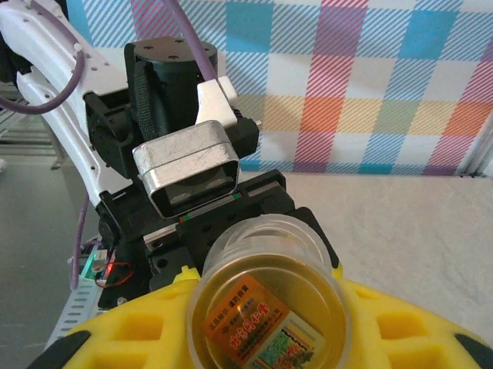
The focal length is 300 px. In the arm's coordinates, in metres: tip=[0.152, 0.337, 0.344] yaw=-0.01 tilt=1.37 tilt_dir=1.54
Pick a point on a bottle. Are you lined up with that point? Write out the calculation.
Bottle: at (269, 307)
Spot straight below the gripper: (247, 299)
Gap right in the image ≈ 0.004 m
Gap up in the image ≈ -0.014 m
Image right, in the arm's axes = (cos(yaw), sin(yaw)) = (cos(-0.01), sin(-0.01)) = (1.000, -0.010)
Image up, in the arm's axes = (-sin(yaw), cos(yaw)) = (0.010, 1.000)
Move = gap right * image right + gap up * image up = 0.004 * (1.000, -0.010) + (-0.014) * (0.010, 1.000) = (0.004, -0.014) m
New position = tip + move = (0.152, 0.337) + (0.004, -0.014) = (0.156, 0.323) m
Distance to move = sqrt(0.004^2 + (-0.014)^2) = 0.015 m
Lined up (within 0.02 m)? 0.015 < 0.02, so yes
